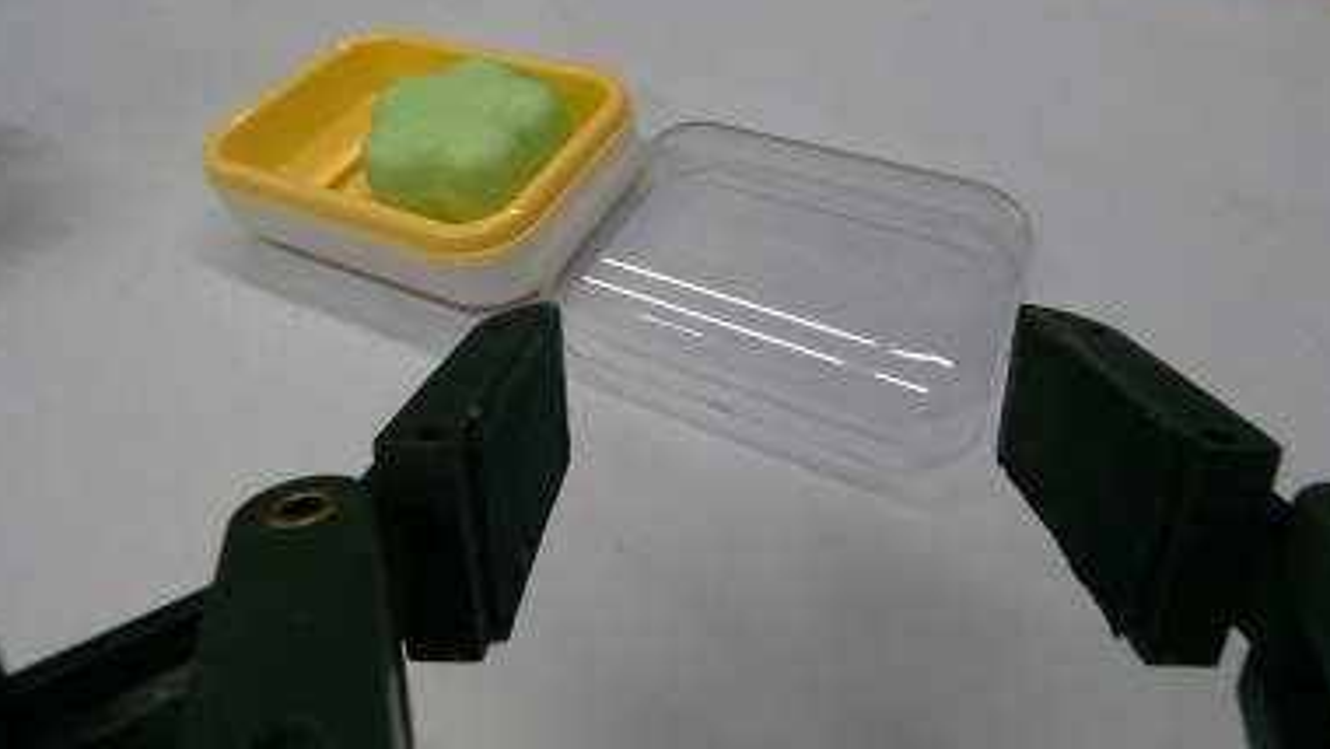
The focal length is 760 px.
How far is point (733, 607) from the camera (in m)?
0.175
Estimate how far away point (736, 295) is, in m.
0.238
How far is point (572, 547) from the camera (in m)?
0.187
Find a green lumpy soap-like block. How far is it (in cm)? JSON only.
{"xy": [470, 127], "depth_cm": 22.9}
